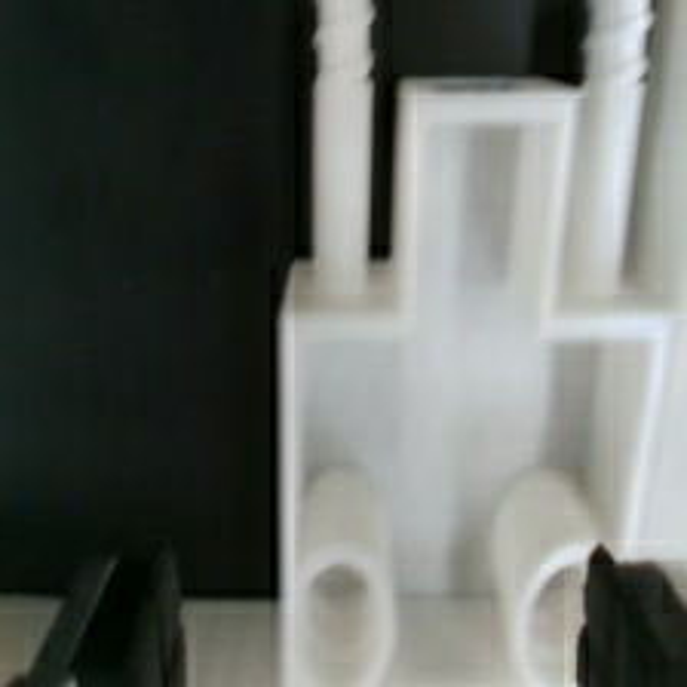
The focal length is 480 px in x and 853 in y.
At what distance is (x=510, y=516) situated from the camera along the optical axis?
0.521 feet

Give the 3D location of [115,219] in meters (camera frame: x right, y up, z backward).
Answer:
(-0.071, 0.020, -0.147)

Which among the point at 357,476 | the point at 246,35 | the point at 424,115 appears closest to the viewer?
the point at 424,115

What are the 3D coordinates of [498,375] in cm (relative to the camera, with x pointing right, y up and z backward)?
(4.9, -0.7, -15.7)

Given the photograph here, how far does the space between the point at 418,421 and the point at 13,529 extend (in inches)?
5.53

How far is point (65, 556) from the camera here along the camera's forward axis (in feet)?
0.557

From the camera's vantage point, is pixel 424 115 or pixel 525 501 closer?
pixel 424 115

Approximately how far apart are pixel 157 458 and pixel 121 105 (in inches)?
2.54

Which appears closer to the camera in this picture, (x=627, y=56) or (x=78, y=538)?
(x=627, y=56)

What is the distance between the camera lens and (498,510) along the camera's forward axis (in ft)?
0.544

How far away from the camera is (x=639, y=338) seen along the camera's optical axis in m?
0.134

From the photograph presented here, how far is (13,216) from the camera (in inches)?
5.77

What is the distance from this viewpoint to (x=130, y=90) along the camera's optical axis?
140 millimetres

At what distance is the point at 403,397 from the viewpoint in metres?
0.158

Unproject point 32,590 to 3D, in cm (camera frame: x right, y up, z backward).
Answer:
(-11.2, -5.0, -17.2)

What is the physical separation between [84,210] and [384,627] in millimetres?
114

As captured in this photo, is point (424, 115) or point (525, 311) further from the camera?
point (525, 311)

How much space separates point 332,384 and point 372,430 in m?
0.016

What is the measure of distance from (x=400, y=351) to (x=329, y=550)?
42mm

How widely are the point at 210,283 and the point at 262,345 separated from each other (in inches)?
0.76

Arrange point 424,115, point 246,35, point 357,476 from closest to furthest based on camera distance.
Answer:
point 424,115 < point 246,35 < point 357,476

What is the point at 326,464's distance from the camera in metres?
0.161

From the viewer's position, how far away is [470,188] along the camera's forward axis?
0.145 m
